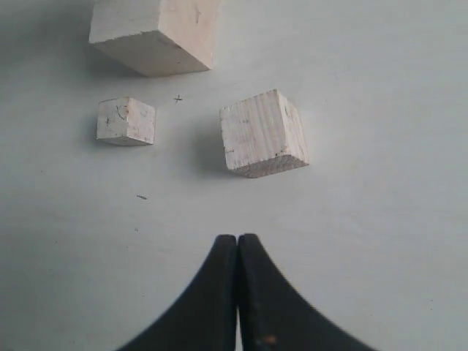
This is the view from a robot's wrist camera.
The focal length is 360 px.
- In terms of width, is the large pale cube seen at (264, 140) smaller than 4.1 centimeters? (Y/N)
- N.
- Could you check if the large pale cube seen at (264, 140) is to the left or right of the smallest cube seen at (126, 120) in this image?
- Right.
